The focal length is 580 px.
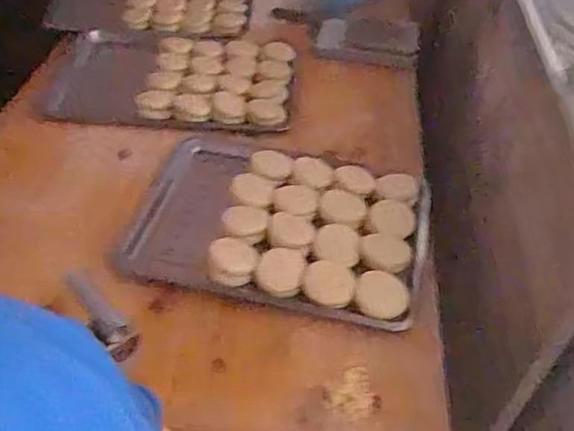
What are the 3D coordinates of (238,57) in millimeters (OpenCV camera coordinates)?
(-100, -324, 1192)

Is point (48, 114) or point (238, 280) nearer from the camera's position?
point (238, 280)

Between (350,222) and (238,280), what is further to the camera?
(350,222)

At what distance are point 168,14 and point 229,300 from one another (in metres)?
0.801

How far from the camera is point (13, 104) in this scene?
104.9 centimetres

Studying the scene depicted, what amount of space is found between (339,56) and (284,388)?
779 millimetres

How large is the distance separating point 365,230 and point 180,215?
28.2 cm

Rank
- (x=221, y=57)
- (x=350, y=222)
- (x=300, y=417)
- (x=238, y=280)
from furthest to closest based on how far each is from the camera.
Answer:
(x=221, y=57)
(x=350, y=222)
(x=238, y=280)
(x=300, y=417)

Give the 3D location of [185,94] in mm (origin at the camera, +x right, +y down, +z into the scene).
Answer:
(-191, -228, 1095)

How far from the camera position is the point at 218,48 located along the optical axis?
1192mm

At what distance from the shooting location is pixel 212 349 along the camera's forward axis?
2.348 ft

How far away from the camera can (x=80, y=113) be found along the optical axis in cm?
108.5

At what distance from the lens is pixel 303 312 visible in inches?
30.14

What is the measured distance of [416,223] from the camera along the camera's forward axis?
2.913 ft

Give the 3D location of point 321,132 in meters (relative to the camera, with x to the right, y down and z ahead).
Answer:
(0.063, -0.152, 1.066)

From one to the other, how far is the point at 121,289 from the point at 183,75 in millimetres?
505

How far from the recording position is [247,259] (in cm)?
80.9

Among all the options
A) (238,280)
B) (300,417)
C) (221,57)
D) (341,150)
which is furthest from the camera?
(221,57)

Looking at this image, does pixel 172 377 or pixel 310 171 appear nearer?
pixel 172 377

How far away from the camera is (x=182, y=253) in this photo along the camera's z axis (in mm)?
831

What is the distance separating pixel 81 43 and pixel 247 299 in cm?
83.2

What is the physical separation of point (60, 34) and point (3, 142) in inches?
17.98

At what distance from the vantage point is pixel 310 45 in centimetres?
126.3
